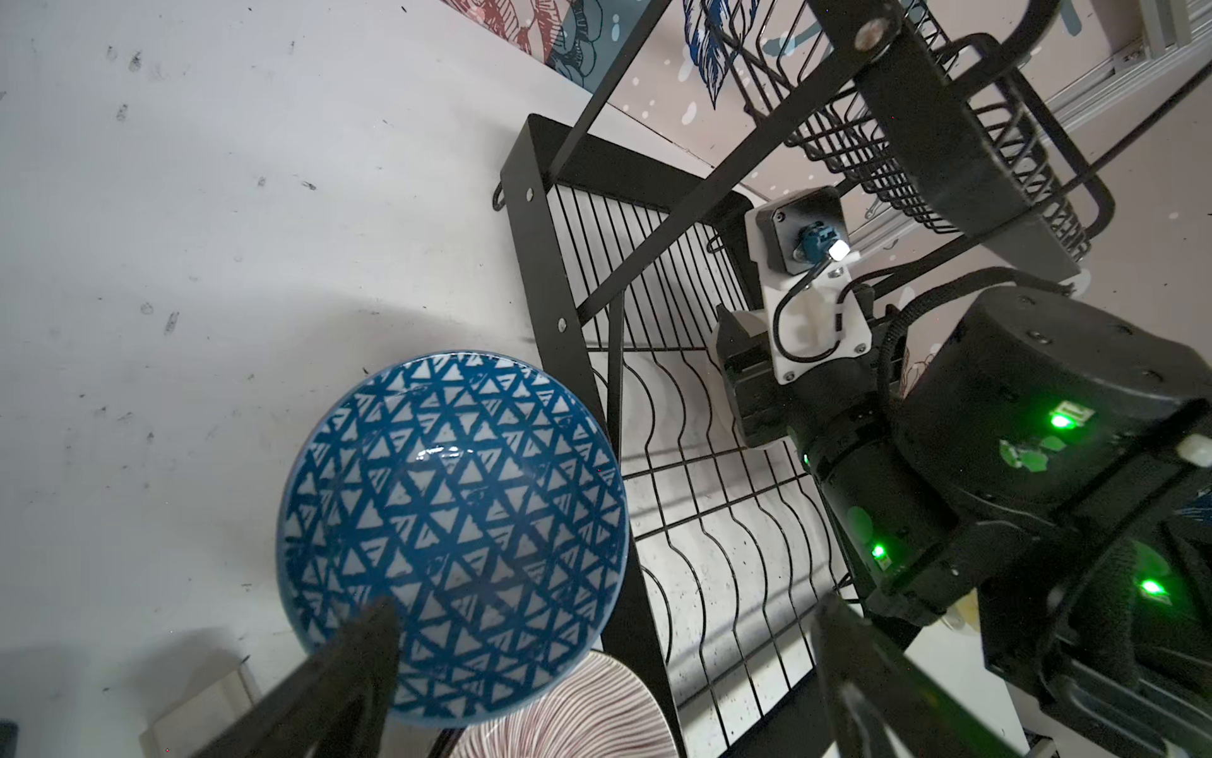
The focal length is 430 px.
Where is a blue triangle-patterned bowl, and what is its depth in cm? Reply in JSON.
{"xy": [452, 525], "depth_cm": 18.8}
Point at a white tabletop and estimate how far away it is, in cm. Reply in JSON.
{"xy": [196, 229], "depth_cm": 22.3}
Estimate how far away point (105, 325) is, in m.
0.189
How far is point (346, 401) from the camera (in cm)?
14.5
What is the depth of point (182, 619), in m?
0.170
